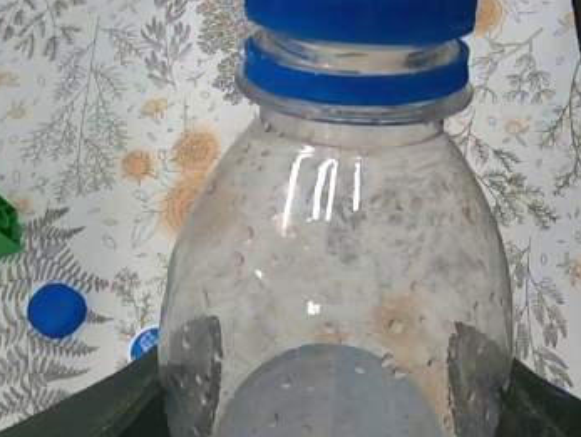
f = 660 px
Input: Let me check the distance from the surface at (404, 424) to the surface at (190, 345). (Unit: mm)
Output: 33 millimeters
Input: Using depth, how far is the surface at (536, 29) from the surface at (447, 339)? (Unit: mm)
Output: 381 millimeters
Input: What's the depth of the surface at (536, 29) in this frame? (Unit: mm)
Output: 418 millimeters
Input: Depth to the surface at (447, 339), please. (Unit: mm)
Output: 90 millimeters
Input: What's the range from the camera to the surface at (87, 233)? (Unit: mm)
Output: 410 millimeters
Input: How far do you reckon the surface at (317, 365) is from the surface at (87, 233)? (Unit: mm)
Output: 348 millimeters
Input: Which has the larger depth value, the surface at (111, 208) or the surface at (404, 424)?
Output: the surface at (111, 208)
